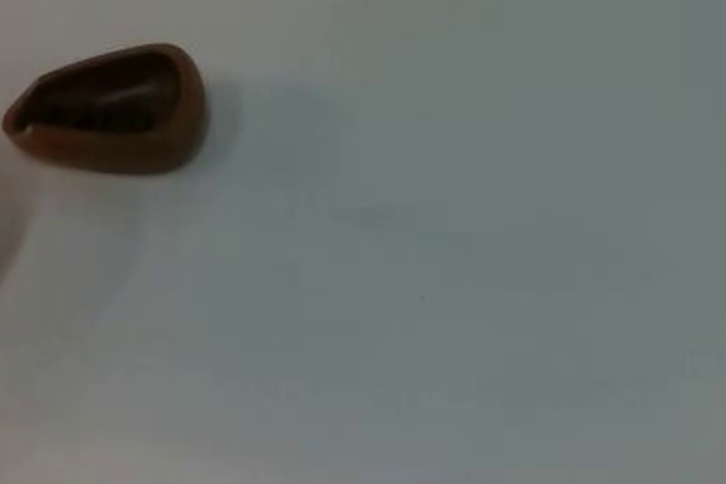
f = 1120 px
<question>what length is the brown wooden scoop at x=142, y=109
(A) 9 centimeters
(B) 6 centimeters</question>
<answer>A</answer>
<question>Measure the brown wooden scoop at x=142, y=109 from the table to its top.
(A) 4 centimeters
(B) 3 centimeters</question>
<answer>B</answer>
